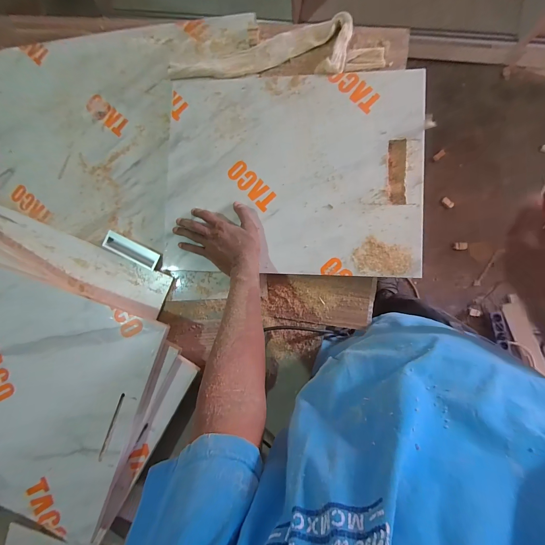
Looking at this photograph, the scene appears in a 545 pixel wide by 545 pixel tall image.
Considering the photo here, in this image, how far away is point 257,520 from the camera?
0.629 feet

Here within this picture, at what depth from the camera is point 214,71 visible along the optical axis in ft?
1.933

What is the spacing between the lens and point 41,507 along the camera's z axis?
1.635 feet

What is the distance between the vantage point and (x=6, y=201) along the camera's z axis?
65.7 centimetres

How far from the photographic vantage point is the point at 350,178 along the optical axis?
0.525 m

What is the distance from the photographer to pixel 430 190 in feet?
4.474

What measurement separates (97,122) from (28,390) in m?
0.632

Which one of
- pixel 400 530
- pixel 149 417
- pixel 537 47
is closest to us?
pixel 400 530

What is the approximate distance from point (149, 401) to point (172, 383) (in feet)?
0.154

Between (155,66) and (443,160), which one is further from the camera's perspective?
(443,160)

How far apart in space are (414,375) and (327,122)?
1.566ft

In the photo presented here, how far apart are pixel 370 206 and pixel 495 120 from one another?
1.242 meters

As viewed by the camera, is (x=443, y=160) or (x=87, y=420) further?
(x=443, y=160)

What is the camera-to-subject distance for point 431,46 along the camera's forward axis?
1351mm

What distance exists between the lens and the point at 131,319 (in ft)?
1.667

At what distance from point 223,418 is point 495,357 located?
0.293 metres

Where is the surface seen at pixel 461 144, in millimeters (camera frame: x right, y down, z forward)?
(896, -607, 1302)

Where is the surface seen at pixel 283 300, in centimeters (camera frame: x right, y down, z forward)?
(2.2, 5.6, 54.8)

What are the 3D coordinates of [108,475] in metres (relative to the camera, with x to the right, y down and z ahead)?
(-0.291, 0.360, 0.488)

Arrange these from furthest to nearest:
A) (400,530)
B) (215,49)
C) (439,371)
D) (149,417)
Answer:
1. (215,49)
2. (149,417)
3. (439,371)
4. (400,530)

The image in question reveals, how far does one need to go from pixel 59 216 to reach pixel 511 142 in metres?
1.783

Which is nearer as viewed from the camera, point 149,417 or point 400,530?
point 400,530

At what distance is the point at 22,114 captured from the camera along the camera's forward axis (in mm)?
656
